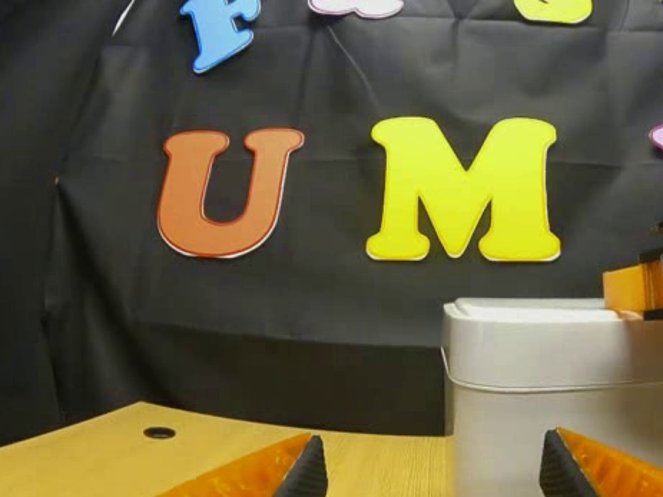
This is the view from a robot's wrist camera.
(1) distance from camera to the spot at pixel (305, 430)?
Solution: Depth: 70.4cm.
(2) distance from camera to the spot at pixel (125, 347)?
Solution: Depth: 80.5cm.
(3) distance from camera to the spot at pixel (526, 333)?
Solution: Depth: 20.5cm.
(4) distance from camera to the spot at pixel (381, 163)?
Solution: Depth: 79.5cm.
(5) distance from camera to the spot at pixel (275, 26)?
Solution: Depth: 89.7cm.
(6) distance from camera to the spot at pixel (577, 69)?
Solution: Depth: 74.6cm.
